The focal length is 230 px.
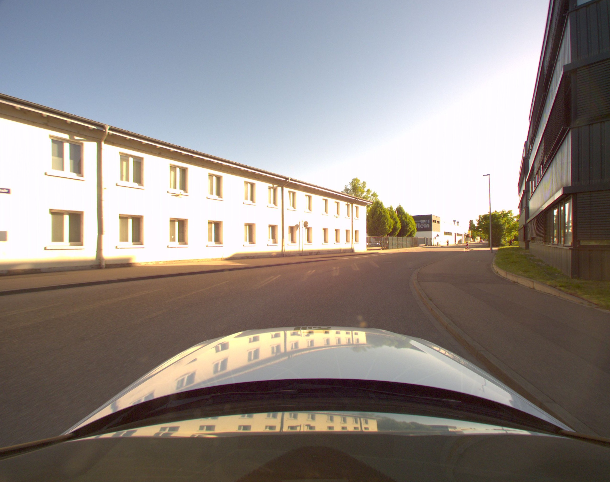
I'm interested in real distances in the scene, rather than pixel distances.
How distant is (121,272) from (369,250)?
2841cm

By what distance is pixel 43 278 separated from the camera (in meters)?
8.11

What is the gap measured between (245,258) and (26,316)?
477 inches

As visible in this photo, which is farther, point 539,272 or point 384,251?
point 384,251

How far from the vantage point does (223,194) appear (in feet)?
50.1

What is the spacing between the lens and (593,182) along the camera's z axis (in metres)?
6.52

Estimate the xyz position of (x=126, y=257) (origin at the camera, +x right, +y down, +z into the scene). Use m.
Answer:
(-9.04, 0.86, 11.31)

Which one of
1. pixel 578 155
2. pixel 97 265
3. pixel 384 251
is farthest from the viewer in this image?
pixel 384 251

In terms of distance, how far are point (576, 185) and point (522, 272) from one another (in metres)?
3.00

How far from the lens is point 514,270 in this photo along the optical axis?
854cm

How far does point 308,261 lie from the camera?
15.7 meters

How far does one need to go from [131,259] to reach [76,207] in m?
3.07

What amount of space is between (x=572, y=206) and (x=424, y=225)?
58670 mm

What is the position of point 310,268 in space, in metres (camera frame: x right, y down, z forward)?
(0.07, 1.56, 12.42)

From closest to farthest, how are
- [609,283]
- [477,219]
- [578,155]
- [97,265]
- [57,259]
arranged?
1. [609,283]
2. [578,155]
3. [57,259]
4. [97,265]
5. [477,219]

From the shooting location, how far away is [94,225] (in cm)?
1045

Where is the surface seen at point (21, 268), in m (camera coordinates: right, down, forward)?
(-11.14, 1.09, 8.84)

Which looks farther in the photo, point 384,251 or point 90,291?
point 384,251

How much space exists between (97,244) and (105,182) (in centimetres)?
293

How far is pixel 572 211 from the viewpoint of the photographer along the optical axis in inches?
269

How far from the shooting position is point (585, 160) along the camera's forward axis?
6641 mm

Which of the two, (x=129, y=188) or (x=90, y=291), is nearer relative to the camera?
(x=90, y=291)

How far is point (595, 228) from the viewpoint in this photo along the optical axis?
21.2 ft
